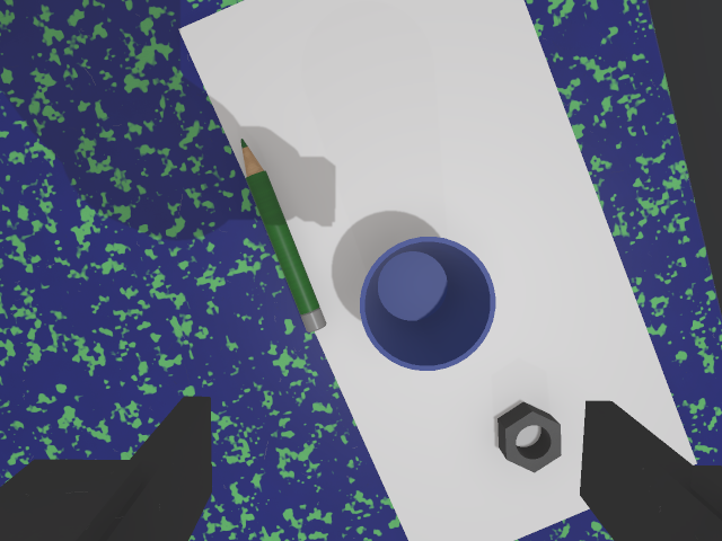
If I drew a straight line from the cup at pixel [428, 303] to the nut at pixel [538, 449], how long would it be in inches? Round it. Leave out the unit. 5
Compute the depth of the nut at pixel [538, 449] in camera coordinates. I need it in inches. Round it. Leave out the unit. 16
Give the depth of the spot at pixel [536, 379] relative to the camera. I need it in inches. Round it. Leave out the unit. 17
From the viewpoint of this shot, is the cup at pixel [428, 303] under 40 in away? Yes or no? yes
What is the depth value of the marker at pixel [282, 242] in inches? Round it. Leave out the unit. 15
